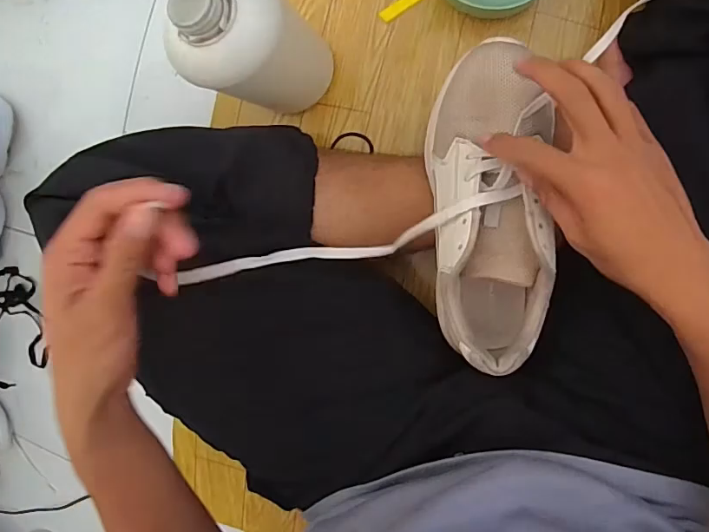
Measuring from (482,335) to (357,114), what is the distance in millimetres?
233

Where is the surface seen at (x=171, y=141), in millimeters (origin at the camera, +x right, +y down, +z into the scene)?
(-140, -93, 381)

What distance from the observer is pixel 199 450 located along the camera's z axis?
58.1 cm

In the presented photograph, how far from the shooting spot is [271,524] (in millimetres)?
576

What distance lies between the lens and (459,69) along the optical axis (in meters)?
0.376

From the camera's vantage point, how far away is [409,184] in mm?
424

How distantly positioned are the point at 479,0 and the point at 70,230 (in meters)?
0.380

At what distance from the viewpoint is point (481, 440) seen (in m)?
0.357

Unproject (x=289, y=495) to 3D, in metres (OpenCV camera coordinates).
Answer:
(-0.059, 0.192, 0.419)

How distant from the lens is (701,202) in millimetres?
322

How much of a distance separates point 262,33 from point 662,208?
0.261m

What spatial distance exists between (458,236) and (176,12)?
225 millimetres

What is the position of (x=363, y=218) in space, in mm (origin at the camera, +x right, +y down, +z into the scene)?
(6, -37, 413)

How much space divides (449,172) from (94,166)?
0.280 m

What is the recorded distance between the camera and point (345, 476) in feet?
1.299

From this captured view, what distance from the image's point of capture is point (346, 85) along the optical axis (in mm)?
487

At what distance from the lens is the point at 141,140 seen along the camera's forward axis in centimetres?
38.4

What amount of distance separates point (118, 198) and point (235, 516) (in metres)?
0.467
